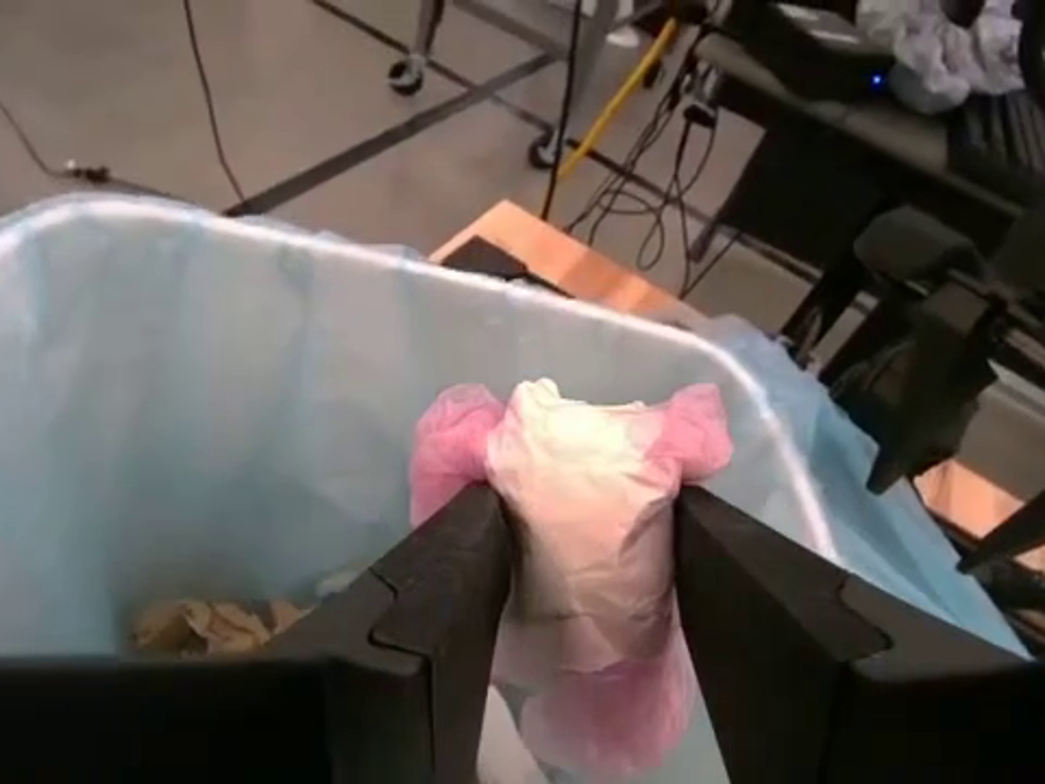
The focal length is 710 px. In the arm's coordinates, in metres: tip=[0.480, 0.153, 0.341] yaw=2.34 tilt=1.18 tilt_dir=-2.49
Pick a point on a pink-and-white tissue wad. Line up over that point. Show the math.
Pink-and-white tissue wad: at (586, 471)
Spot straight below the gripper: (593, 522)
Error right in the image: about -0.005 m
Error up in the image: about -0.001 m
Image right, in the arm's axes = (cos(yaw), sin(yaw)) = (cos(2.34), sin(2.34)) = (-0.696, 0.718)
Image up, in the arm's axes = (-sin(yaw), cos(yaw)) = (-0.718, -0.696)
Move = error right * image right + error up * image up = -0.005 * (-0.696, 0.718) + (-0.001) * (-0.718, -0.696) = (0.004, -0.003) m
Target = tip + move = (0.480, 0.153) + (0.004, -0.003) = (0.484, 0.150) m
Length of the move = sqrt(0.004^2 + (-0.003)^2) = 0.005 m
Lined up already (within 0.02 m)? 0.005 < 0.02, so yes
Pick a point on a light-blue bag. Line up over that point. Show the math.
Light-blue bag: at (153, 436)
Spot straight below the gripper: (593, 522)
Error right in the image: about -0.111 m
Error up in the image: about 0.103 m
Image right, in the arm's axes = (cos(yaw), sin(yaw)) = (cos(2.34), sin(2.34)) = (-0.696, 0.718)
Image up, in the arm's axes = (-sin(yaw), cos(yaw)) = (-0.718, -0.696)
Move = error right * image right + error up * image up = -0.111 * (-0.696, 0.718) + 0.103 * (-0.718, -0.696) = (0.003, -0.151) m
Target = tip + move = (0.480, 0.153) + (0.003, -0.151) = (0.483, 0.002) m
Length of the move = sqrt(0.003^2 + (-0.151)^2) = 0.151 m
Lined up already (within 0.02 m)? 0.151 >= 0.02, so no
